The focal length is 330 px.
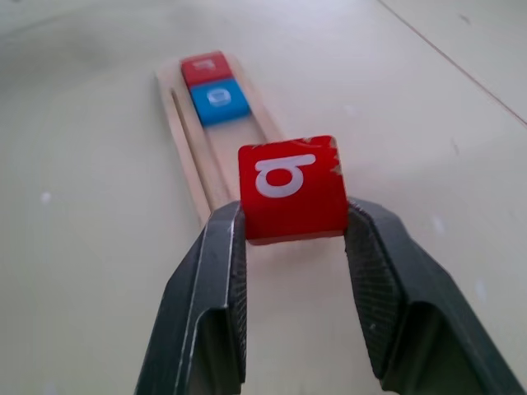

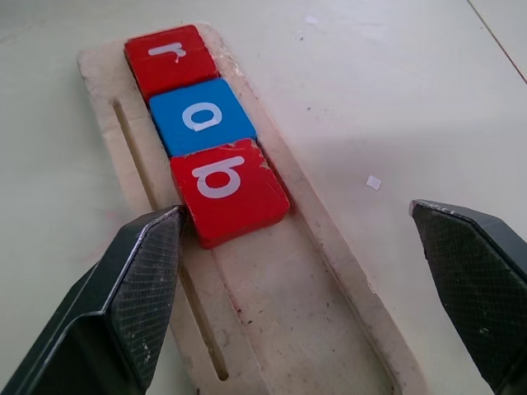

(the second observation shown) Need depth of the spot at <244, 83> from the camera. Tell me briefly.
Looks like 14.0cm.
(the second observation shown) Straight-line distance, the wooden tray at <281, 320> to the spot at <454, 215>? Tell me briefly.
The distance is about 5.7cm.
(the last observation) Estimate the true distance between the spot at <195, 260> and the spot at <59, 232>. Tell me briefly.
I get 4.8cm.
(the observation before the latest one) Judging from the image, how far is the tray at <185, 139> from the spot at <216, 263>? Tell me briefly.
It comes to 14.9cm.
